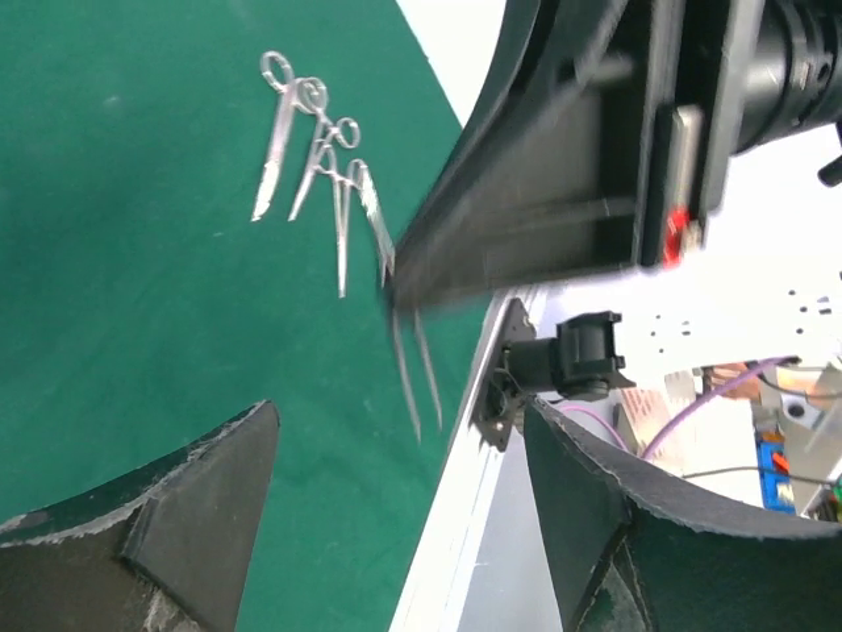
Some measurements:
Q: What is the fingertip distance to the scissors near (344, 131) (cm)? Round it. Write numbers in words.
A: Thirty-five centimetres
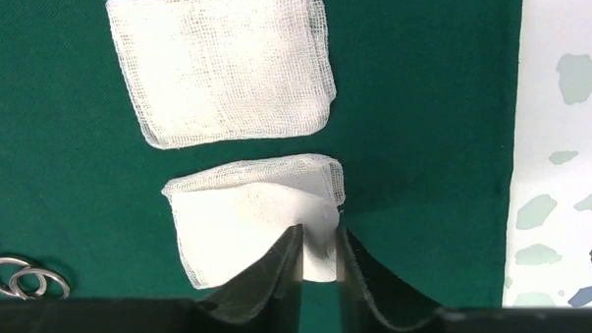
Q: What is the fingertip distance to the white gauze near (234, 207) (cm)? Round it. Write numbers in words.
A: Four centimetres
